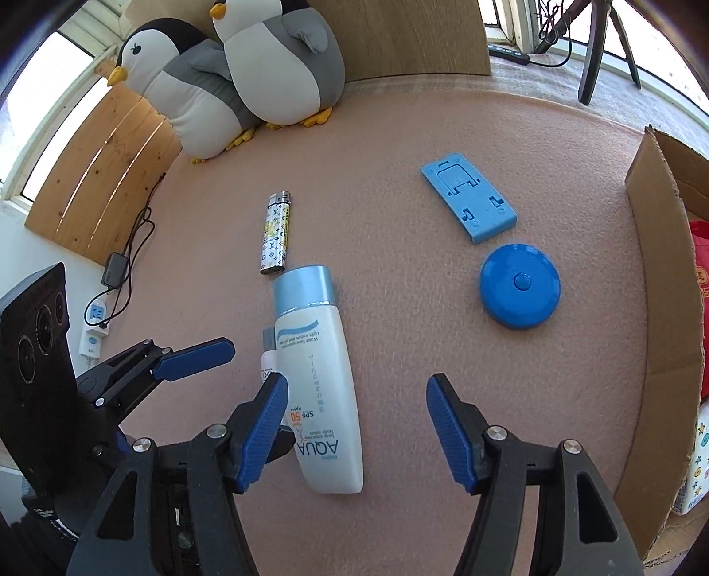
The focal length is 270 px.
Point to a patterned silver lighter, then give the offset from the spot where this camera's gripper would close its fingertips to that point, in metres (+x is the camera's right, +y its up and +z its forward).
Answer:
[277, 235], offset (-0.066, 0.096, 0.086)

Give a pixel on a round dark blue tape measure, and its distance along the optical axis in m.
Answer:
(519, 288), 0.131 m

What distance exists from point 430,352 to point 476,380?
0.03 meters

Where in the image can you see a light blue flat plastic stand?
(470,200)

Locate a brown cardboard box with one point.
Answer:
(656,275)

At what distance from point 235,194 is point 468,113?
0.872ft

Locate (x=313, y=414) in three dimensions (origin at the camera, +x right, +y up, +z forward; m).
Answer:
(-0.023, -0.060, 0.143)

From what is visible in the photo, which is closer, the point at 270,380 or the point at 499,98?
the point at 270,380

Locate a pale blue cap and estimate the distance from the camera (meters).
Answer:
(304, 288), 0.168 meters

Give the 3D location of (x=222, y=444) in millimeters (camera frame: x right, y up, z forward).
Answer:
(-41, -42, 69)

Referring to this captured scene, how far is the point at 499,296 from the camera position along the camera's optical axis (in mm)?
135

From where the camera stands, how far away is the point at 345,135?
238 mm

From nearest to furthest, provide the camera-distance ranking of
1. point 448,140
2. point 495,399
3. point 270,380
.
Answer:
point 270,380
point 495,399
point 448,140

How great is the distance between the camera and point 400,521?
0.422 feet

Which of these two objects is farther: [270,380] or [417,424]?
[417,424]

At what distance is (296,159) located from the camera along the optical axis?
254mm

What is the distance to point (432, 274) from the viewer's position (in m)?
0.17

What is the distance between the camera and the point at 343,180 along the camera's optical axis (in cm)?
21.8

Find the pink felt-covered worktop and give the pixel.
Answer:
(390, 133)

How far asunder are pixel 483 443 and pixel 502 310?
0.09m

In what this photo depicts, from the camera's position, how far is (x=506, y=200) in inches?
6.25

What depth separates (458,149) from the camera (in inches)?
7.24

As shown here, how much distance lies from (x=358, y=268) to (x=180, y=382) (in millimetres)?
216
